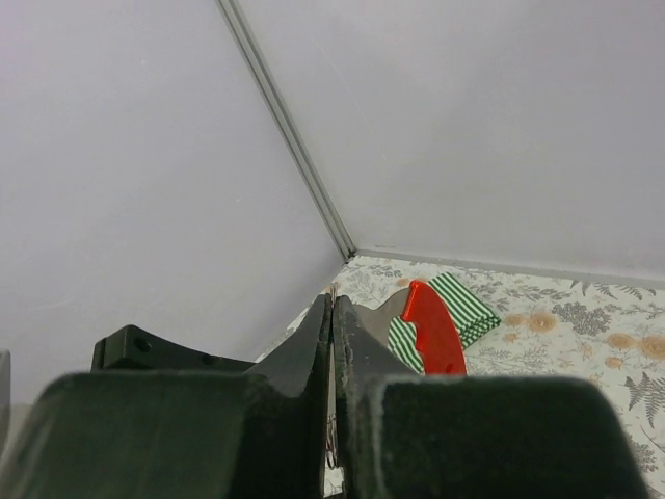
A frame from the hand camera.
**Would point [254, 312] be farther from the viewpoint than point [364, 86]?
Options: No | Yes**
Yes

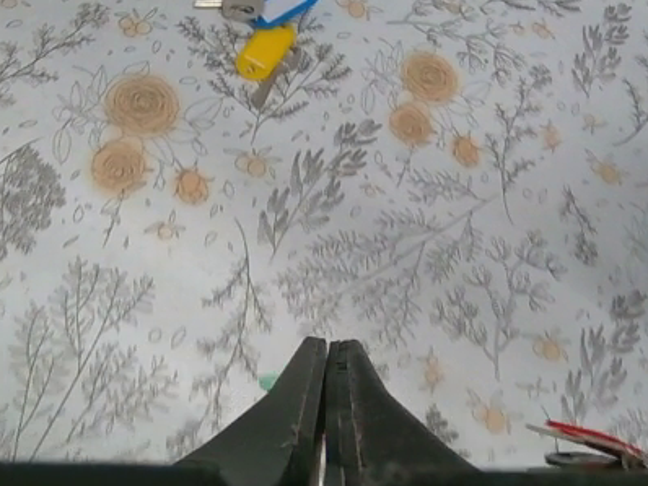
**Would point [272, 62] be farther from the viewpoint than point [35, 205]?
Options: Yes | No**
Yes

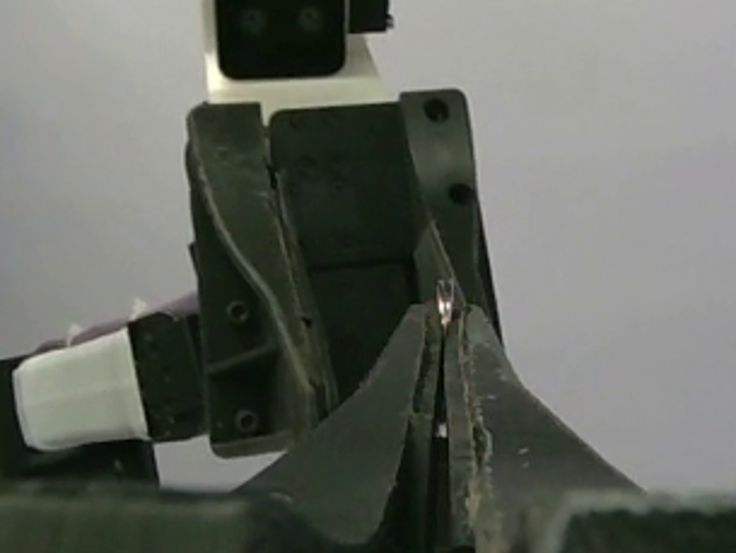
**Would point [136, 295] be farther from the viewpoint than point [213, 138]?
Options: Yes | No**
Yes

